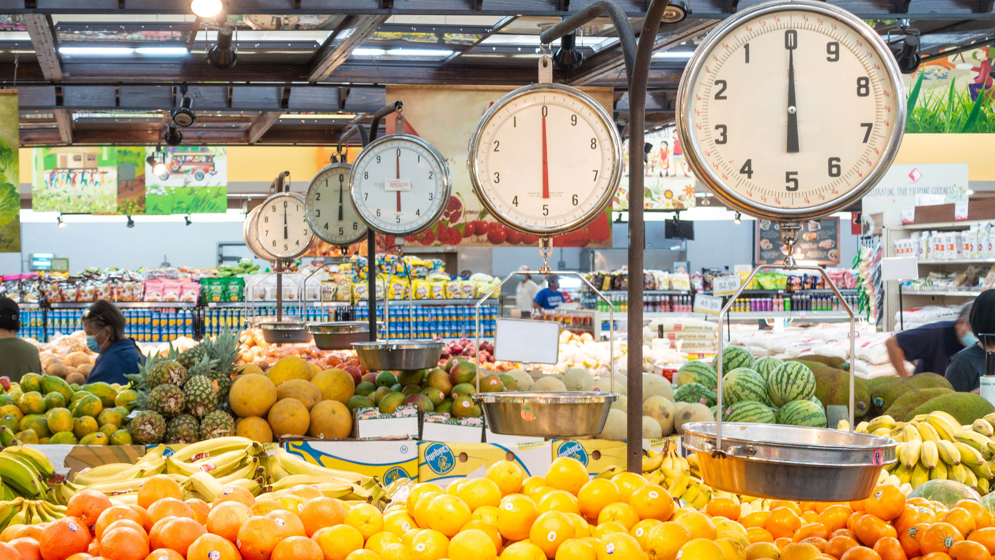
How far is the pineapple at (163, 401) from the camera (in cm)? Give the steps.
Opposite edges: (147, 401), (185, 401)
True size ≈ 16.2 cm
Size in pixels = 185 - 147 = 38 px
Focal length ≈ 770 px
Depth = focal length × true size / size in pixels = 770 × 16.2 / 38 = 328.3 cm
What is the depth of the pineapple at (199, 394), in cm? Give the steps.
Opposite edges: (199, 374), (200, 419)
True size ≈ 19.2 cm
Size in pixels = √((200 - 199)² + (419 - 374)²) = 45 px
Depth = focal length × true size / size in pixels = 770 × 19.2 / 45 = 328.5 cm
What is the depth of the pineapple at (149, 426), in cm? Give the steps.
Opposite edges: (127, 426), (165, 426)
True size ≈ 15.8 cm
Size in pixels = 165 - 127 = 38 px
Depth = focal length × true size / size in pixels = 770 × 15.8 / 38 = 320.2 cm
